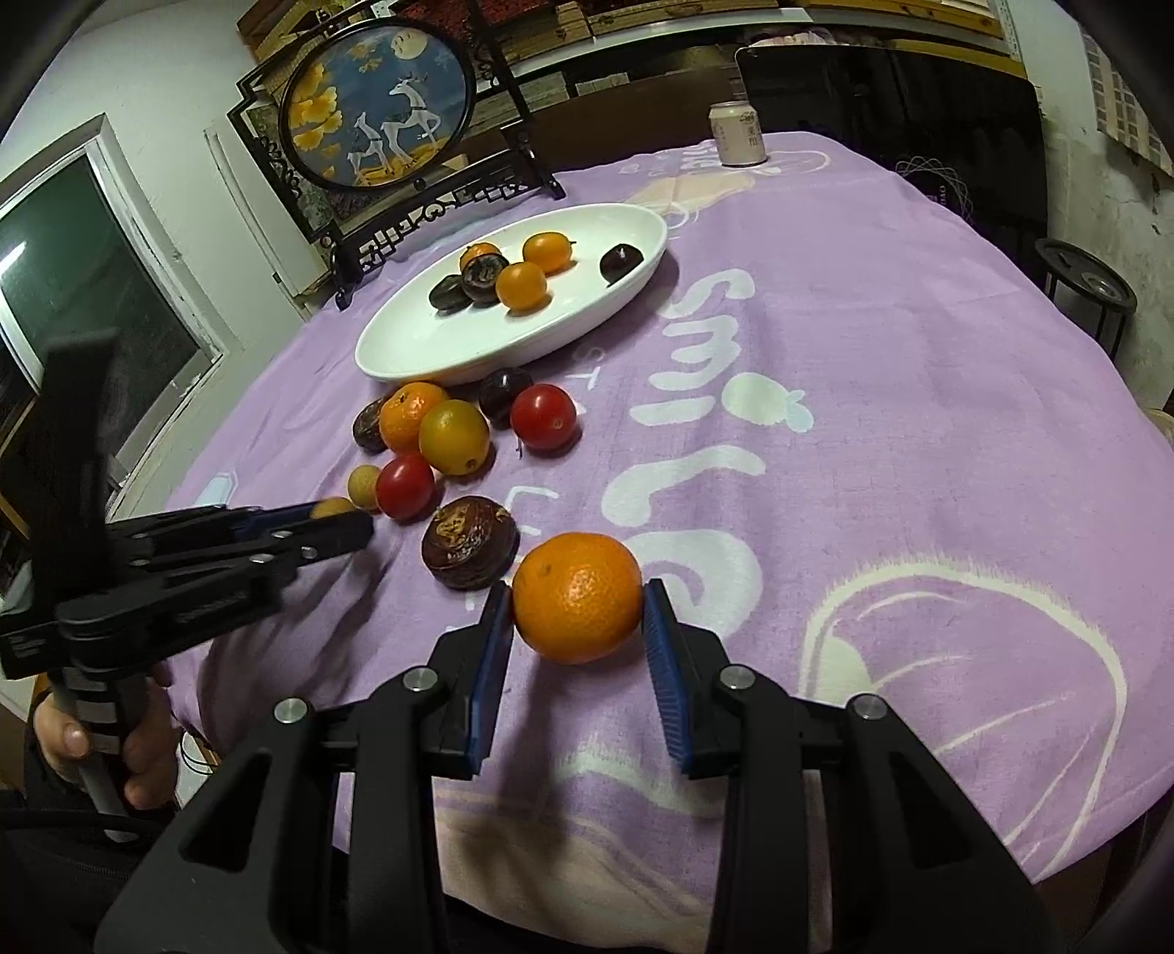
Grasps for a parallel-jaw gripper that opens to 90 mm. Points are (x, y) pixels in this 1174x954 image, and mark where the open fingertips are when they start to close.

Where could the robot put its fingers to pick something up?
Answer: [[511, 455], [590, 405]]

